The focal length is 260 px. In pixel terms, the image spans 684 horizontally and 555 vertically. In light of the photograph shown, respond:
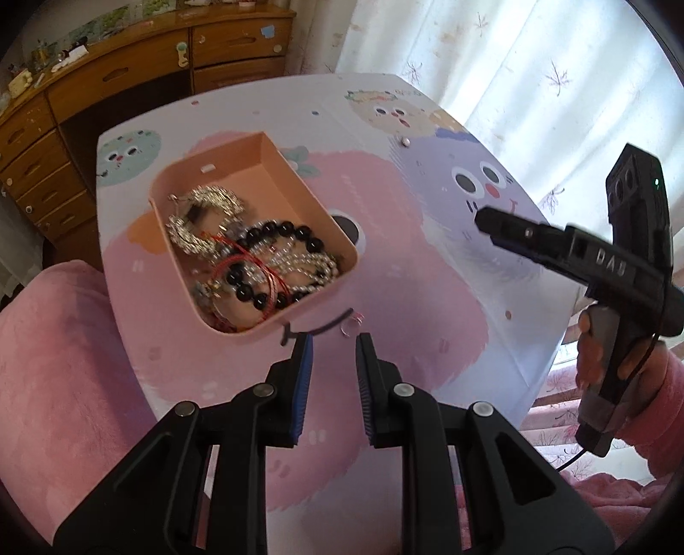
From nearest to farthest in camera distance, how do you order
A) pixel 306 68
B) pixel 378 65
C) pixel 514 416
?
pixel 514 416 → pixel 378 65 → pixel 306 68

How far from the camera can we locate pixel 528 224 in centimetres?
12.2

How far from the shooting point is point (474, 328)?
0.258m

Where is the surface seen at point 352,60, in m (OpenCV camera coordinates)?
(0.045, -0.545, 0.528)

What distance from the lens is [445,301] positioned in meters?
0.263

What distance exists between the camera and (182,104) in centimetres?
31.1

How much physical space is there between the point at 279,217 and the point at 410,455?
0.241 m

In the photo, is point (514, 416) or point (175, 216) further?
point (514, 416)

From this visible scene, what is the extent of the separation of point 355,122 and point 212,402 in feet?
1.346

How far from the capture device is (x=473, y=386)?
0.228 metres

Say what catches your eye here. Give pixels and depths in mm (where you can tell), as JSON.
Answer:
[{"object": "pink tray", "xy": [256, 238], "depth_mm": 228}, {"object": "small ring", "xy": [351, 325]}]

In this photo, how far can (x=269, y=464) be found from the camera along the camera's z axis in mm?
160

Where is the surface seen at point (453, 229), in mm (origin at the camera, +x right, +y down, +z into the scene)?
(153, -51, 315)

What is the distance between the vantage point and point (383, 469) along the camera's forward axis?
0.579 feet

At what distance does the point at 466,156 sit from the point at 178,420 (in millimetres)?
523

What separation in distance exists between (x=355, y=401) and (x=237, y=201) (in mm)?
206

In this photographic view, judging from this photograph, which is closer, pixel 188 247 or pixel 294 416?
pixel 294 416

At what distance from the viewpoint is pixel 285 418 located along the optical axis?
2.59 inches
